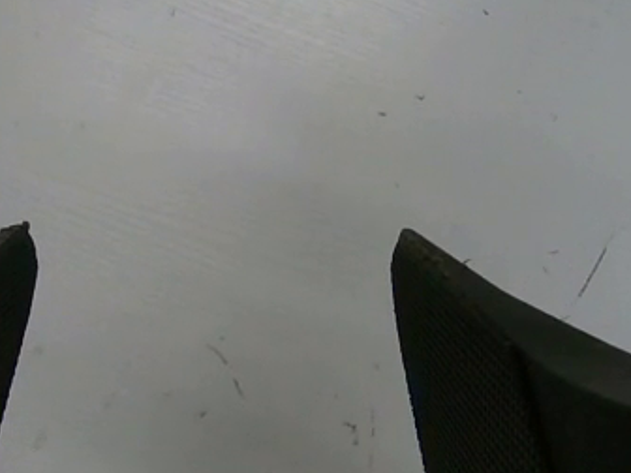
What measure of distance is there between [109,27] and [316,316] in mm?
197

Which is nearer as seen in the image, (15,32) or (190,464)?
(15,32)

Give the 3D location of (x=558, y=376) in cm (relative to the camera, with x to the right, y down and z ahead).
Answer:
(2.5, 1.4, 8.1)

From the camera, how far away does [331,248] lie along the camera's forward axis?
0.41 metres

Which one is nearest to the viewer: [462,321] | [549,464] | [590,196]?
[549,464]

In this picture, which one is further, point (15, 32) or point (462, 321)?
point (15, 32)

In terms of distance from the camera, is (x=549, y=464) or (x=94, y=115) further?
(x=94, y=115)

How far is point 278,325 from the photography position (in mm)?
418

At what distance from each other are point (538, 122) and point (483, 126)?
0.03 metres

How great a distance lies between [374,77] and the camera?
398 mm

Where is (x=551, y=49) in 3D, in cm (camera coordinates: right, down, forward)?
(12.6, -10.1, 39.9)

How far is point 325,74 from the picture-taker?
0.40 meters

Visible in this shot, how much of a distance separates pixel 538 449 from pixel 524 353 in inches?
0.45

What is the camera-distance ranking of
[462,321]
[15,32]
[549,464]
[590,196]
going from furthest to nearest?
[590,196], [15,32], [462,321], [549,464]

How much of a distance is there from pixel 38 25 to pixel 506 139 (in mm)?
265

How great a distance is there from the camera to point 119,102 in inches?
15.57

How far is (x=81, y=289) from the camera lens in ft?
1.35

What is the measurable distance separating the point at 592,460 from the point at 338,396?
1.192 feet

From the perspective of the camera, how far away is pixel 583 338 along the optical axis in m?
0.09

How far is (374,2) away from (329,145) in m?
0.08

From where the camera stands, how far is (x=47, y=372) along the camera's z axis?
0.42m

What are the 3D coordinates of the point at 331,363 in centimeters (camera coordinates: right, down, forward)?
(0.8, 7.0, 42.2)

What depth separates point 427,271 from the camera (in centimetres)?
12.5
